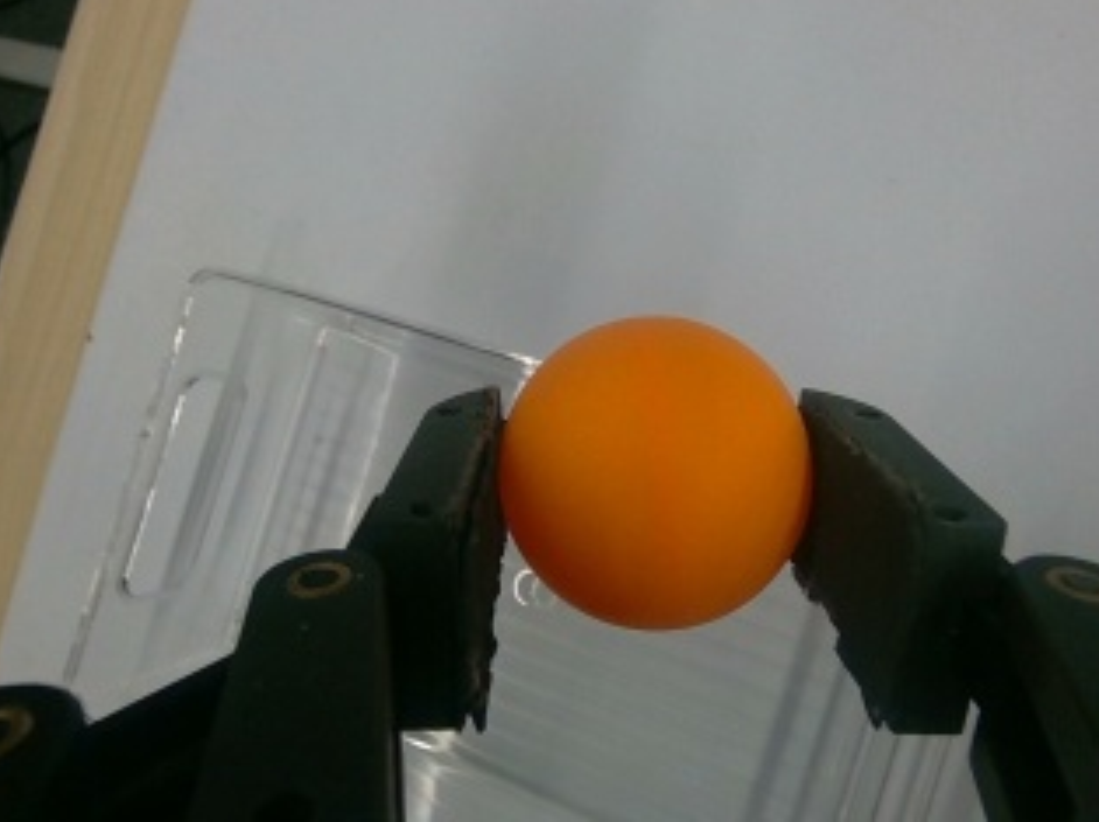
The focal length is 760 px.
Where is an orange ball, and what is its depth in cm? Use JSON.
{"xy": [652, 473], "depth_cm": 7.8}
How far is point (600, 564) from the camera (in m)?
0.080
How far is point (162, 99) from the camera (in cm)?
38.2
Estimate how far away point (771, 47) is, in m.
0.292
